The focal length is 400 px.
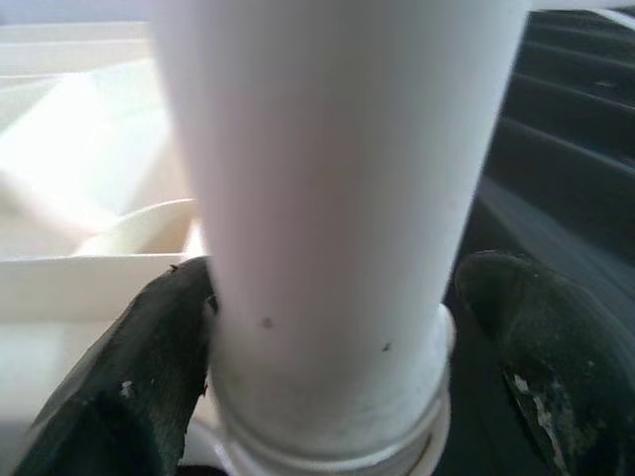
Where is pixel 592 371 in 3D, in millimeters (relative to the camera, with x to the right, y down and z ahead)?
(42, 21, 61)

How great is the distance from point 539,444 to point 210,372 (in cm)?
6.2

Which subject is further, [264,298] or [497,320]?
[497,320]

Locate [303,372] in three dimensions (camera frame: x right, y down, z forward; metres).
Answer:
(-0.002, 0.022, 0.063)

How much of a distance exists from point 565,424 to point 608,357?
14 mm

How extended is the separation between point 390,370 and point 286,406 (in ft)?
0.061

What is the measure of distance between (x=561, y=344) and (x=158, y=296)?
0.071 m

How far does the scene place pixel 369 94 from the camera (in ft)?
0.145

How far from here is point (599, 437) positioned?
0.193 feet

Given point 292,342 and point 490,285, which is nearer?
point 292,342

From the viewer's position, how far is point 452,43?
0.048 m

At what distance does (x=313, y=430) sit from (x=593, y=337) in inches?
1.86

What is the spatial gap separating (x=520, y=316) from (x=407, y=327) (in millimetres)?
28

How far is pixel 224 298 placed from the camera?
0.227 ft

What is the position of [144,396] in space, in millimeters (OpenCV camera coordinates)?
(-27, 26, 62)

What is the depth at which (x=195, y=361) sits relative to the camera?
2.93 inches

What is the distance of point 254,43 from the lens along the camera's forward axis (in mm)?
45

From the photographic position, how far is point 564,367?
0.065 m

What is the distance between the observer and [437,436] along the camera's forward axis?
3.13 inches

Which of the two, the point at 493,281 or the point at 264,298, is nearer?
the point at 264,298

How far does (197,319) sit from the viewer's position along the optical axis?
0.075 m
